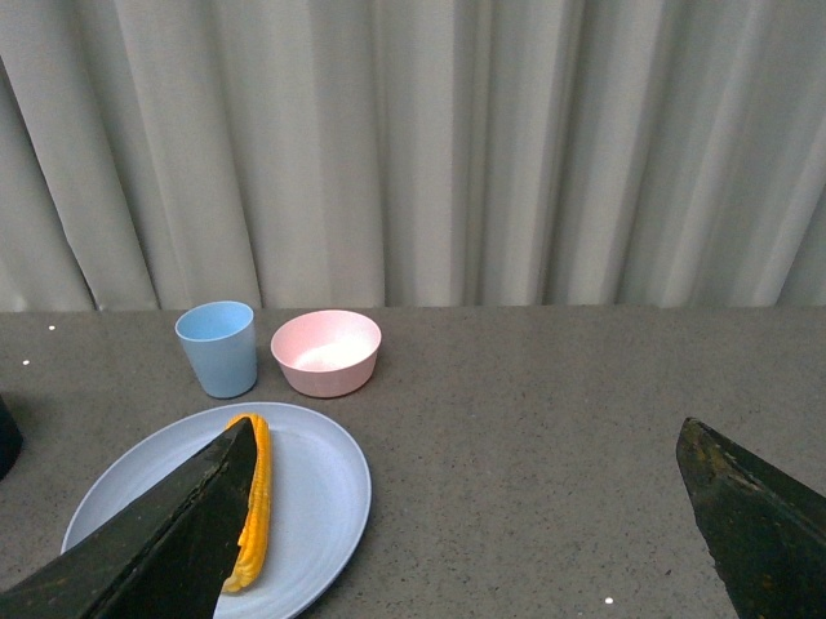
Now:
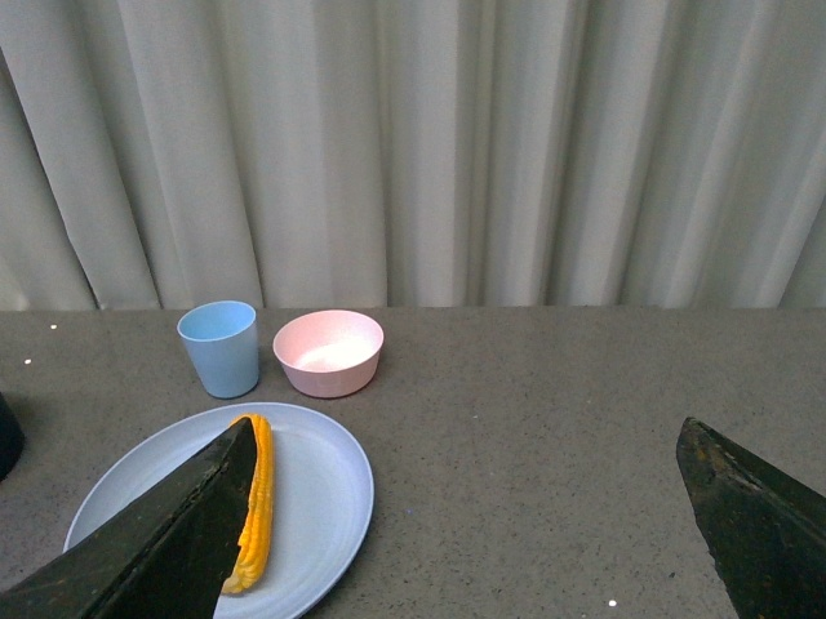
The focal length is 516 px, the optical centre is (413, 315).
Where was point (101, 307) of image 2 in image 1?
[99, 308]
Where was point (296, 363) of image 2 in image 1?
[294, 362]
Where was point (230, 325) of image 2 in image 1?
[228, 325]
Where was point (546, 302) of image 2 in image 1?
[544, 301]
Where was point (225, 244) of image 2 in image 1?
[223, 244]
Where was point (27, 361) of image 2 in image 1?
[25, 362]
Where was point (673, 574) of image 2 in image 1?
[669, 571]
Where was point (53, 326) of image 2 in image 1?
[51, 327]
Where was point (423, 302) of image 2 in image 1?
[421, 302]
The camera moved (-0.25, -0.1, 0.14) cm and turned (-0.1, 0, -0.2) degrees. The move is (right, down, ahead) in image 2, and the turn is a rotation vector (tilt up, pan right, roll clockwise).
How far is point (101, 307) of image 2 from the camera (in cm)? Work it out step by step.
In image 1: (99, 308)
Lens distortion: small
Without the rotation = (99, 308) rotated by (0.1, 0, 0.2) degrees = (99, 306)
Disparity in x = 99 - 101 = -2 px, too small to triangulate
Estimated depth: about 70.4 cm
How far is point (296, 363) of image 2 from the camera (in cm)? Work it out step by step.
In image 1: (294, 362)
Lens distortion: small
Without the rotation = (294, 362) rotated by (0.1, 0, 0.2) degrees = (294, 361)
Disparity in x = 294 - 296 = -2 px, too small to triangulate
Estimated depth: about 57.6 cm
